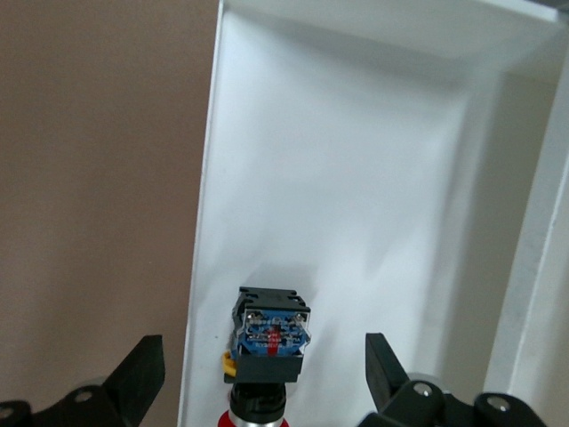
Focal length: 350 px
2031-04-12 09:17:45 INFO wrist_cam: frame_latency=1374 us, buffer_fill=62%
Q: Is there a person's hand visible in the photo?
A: No, there is not.
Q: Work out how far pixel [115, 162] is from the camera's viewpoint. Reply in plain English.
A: By my estimate, pixel [115, 162] is 28.9 centimeters from the camera.
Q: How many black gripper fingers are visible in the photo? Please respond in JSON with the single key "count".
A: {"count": 2}
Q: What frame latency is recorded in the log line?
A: 1374 us
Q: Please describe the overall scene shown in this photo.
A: A white, open container with raised sides rests on a plain brown surface. Near the bottom of the view is a small electrical component with a black and blue body, a yellow tab and a red part at its lower end. Two black gripper fingers with visible screws enter from the lower left and lower right.
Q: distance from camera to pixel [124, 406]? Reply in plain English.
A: The estimated depth of pixel [124, 406] from the camera is 11.4 centimeters.
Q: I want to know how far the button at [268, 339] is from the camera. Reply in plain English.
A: The button at [268, 339] is at a depth of 18.3 centimeters.
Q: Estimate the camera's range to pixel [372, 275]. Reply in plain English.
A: The camera sees pixel [372, 275] at a depth of 21.5 centimeters.
